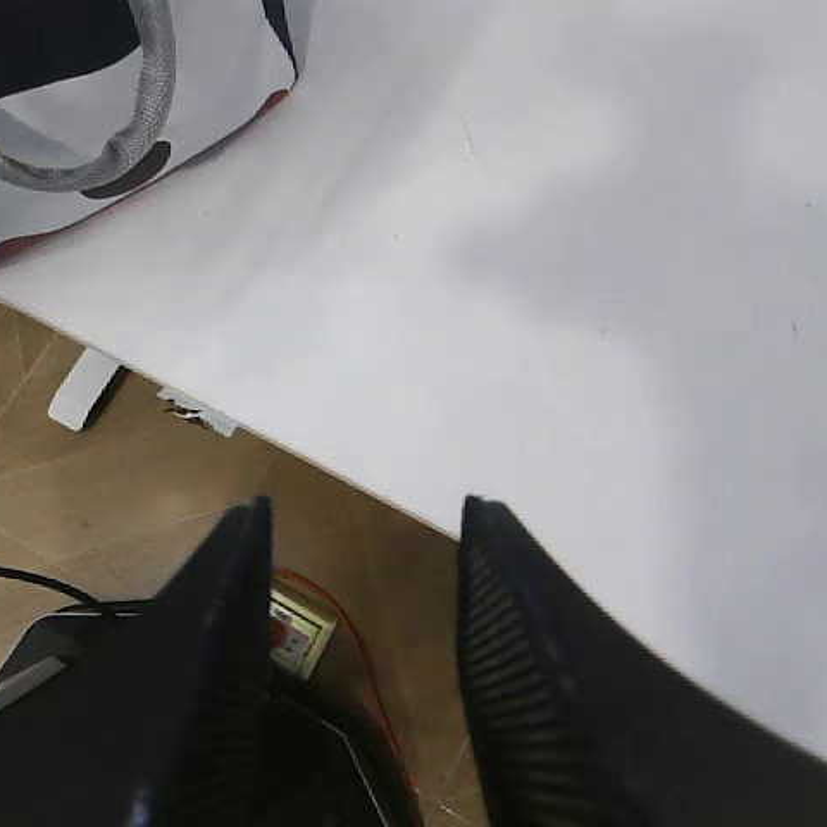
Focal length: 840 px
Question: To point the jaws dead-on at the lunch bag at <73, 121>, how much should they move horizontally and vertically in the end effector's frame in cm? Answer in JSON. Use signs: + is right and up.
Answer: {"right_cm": -12.8, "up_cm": 1.9}

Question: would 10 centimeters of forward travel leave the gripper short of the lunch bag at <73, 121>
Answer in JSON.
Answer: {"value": true}

